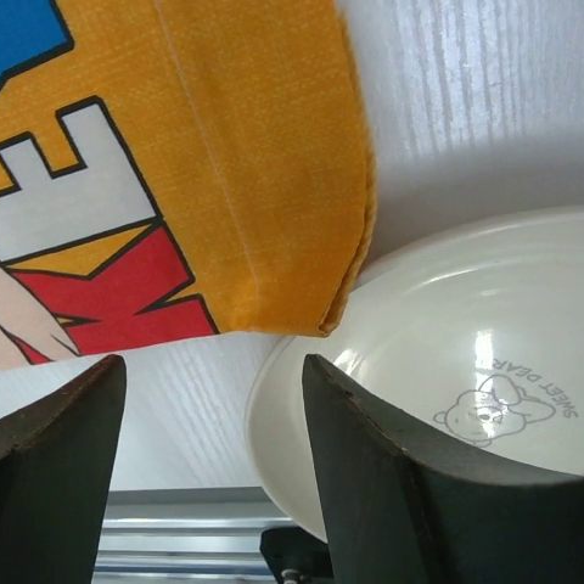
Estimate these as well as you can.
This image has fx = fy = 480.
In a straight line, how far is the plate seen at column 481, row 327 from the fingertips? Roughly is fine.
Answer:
10 centimetres
